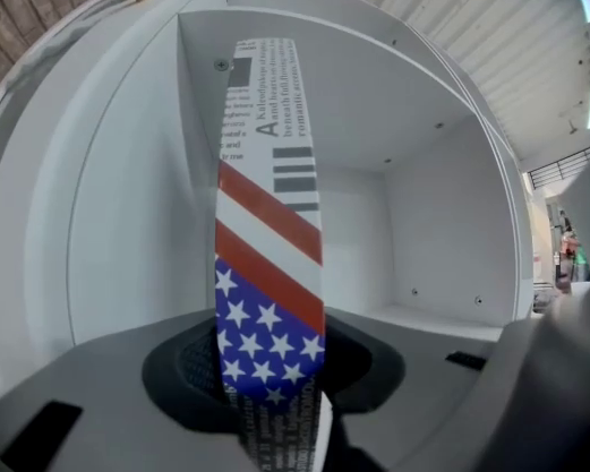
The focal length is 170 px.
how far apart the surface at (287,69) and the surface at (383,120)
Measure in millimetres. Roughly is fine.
195
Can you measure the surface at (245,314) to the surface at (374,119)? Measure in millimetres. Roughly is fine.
279
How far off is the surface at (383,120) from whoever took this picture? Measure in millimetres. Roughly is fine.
209
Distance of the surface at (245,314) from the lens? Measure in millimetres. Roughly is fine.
65
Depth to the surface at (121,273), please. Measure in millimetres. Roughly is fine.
59
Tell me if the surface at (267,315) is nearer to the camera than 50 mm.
No.
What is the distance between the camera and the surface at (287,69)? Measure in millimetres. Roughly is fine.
81
